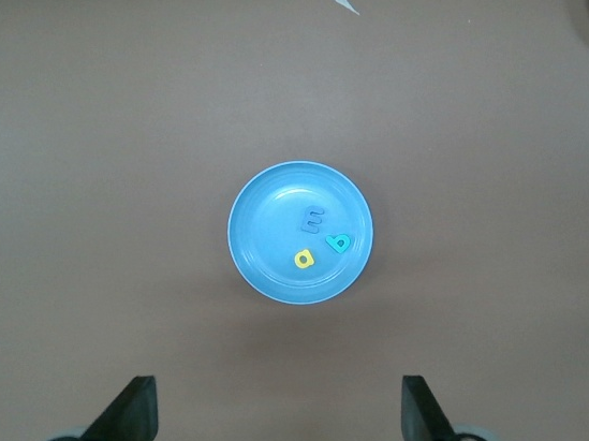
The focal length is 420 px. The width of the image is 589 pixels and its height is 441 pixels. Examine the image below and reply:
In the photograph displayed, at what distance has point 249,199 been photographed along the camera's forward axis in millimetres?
575

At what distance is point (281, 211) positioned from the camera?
583 mm

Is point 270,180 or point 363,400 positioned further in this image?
point 363,400

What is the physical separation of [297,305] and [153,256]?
0.217m

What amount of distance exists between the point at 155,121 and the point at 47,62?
0.164 meters

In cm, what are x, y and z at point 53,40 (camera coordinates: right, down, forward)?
(-32.6, -24.3, 57.1)

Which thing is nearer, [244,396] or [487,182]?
[487,182]

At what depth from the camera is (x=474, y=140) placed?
0.569 metres

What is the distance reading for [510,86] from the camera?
560 millimetres

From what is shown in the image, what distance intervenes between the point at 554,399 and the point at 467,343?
163 mm

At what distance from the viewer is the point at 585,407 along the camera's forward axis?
0.605 m

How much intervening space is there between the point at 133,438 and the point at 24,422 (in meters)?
0.661

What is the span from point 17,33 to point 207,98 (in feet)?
0.878

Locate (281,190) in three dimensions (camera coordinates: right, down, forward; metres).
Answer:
(-0.018, -0.041, 0.581)

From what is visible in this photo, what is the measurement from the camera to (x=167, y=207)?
0.591 m

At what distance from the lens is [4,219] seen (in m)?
0.599

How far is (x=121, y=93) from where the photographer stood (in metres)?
0.576

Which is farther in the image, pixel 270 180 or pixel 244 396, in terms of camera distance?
pixel 244 396

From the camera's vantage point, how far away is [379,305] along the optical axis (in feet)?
1.960

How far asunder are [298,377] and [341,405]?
0.257 ft

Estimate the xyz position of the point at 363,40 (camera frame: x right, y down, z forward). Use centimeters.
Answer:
(9.3, -24.3, 56.0)
